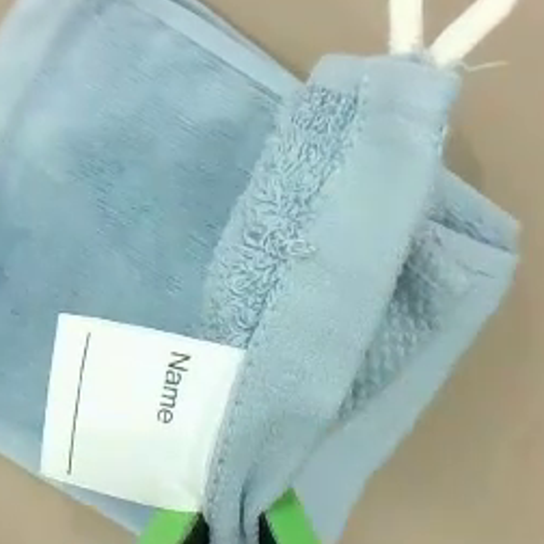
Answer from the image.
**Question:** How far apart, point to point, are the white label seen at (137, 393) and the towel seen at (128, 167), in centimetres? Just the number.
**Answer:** 14.8

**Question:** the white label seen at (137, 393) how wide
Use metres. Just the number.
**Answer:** 0.028

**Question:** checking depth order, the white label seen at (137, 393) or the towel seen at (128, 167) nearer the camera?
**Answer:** white label

